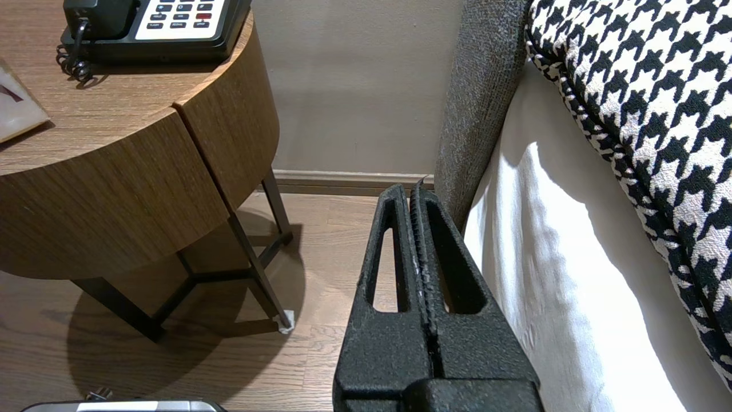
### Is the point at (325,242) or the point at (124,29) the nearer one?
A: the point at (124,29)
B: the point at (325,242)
A: the point at (124,29)

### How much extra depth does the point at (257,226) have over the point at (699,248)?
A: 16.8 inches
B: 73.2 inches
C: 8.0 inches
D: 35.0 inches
D: 35.0 inches

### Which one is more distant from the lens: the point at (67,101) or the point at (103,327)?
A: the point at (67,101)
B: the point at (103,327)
B: the point at (103,327)

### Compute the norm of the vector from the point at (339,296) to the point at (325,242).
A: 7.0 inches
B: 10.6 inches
A: 7.0 inches

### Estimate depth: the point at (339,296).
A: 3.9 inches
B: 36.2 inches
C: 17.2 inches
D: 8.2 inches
B: 36.2 inches

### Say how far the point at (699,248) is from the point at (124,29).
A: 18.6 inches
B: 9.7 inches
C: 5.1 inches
A: 18.6 inches

